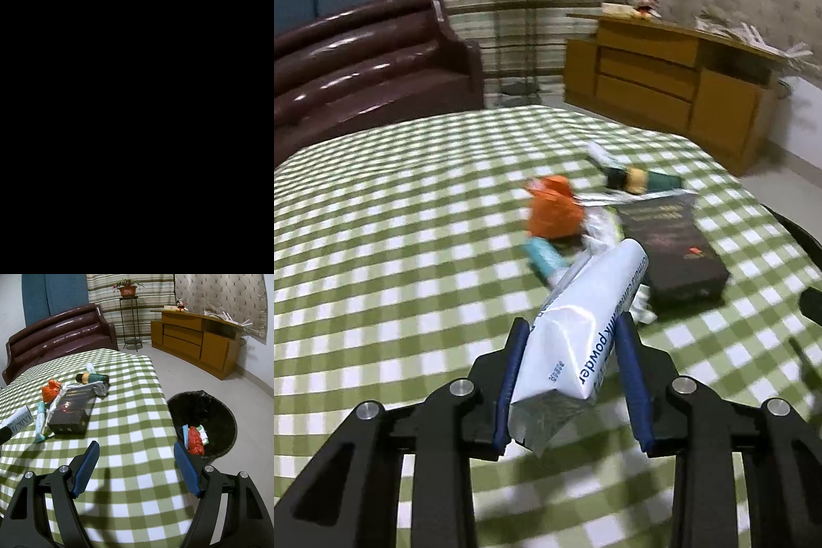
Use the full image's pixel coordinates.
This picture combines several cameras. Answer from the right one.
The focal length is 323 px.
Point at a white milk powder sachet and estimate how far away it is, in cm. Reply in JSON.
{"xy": [588, 314], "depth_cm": 10.4}
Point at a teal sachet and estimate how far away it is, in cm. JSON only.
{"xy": [547, 257], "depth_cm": 19.0}
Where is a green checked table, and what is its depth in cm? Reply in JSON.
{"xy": [359, 262], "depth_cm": 20.4}
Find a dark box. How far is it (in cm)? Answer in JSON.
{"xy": [671, 251], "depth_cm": 18.1}
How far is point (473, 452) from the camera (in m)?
0.062
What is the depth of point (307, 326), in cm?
15.9
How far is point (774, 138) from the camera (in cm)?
150.3
